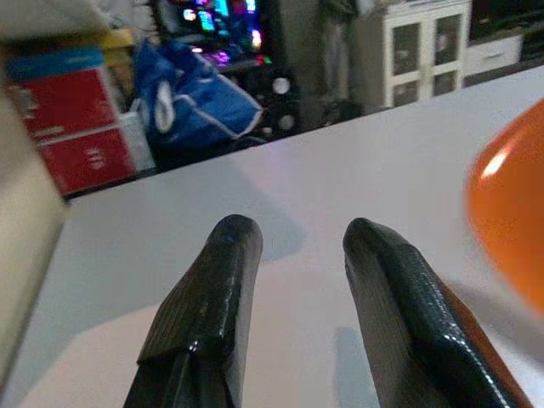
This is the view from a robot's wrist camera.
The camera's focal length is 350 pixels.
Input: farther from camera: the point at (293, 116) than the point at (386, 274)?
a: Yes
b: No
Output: a: Yes
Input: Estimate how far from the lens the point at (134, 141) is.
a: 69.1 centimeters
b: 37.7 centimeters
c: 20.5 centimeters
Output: a: 69.1 centimeters
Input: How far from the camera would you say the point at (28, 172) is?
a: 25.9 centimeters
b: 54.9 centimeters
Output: b: 54.9 centimeters
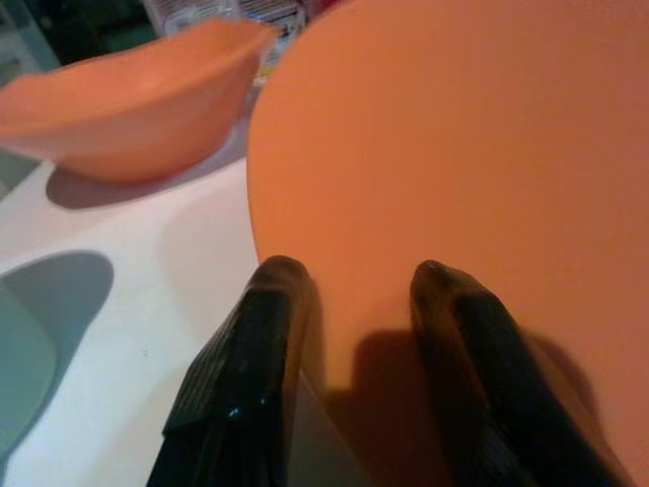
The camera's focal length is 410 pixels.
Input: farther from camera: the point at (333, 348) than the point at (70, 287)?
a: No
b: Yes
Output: a: No
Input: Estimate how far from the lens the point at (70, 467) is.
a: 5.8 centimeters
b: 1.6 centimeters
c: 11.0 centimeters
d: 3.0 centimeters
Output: c: 11.0 centimeters
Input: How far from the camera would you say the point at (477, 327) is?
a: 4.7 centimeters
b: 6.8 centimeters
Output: b: 6.8 centimeters
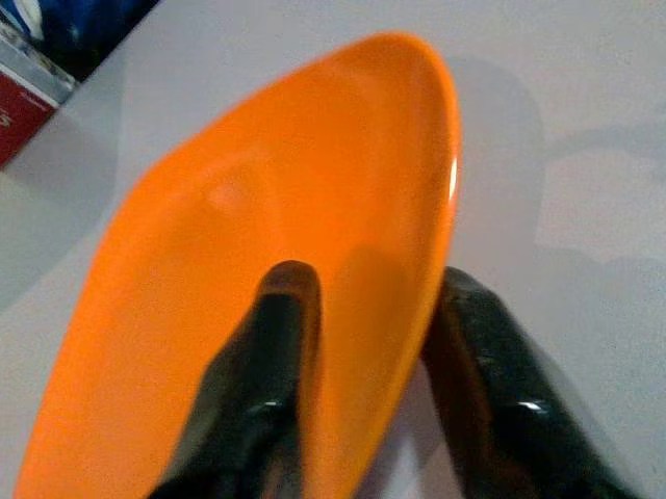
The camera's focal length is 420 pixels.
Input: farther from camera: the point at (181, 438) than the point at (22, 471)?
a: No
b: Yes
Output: a: No
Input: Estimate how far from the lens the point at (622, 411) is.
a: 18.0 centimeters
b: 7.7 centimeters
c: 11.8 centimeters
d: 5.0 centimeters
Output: b: 7.7 centimeters
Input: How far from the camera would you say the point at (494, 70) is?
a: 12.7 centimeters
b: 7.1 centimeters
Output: a: 12.7 centimeters
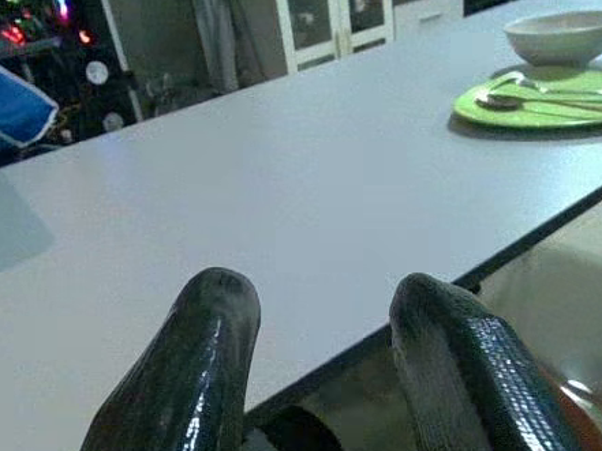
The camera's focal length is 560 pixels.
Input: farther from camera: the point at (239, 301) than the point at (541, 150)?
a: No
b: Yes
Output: a: No
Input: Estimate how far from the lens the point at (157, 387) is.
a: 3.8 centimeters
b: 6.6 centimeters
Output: b: 6.6 centimeters
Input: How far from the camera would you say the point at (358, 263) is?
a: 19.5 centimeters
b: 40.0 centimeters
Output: b: 40.0 centimeters
